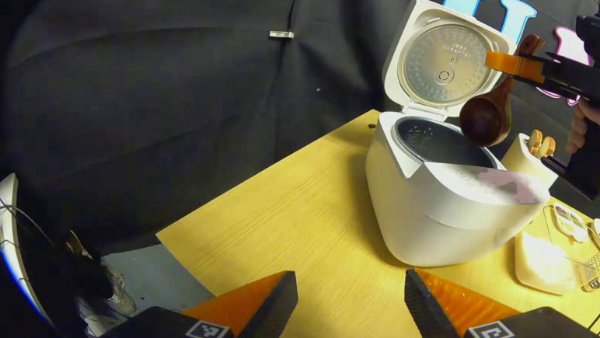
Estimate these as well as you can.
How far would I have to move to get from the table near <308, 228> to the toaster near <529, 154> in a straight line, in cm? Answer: ~52.6 centimetres
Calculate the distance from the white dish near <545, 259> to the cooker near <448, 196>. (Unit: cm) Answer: ~34.2 centimetres
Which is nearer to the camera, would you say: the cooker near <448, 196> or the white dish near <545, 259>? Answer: the cooker
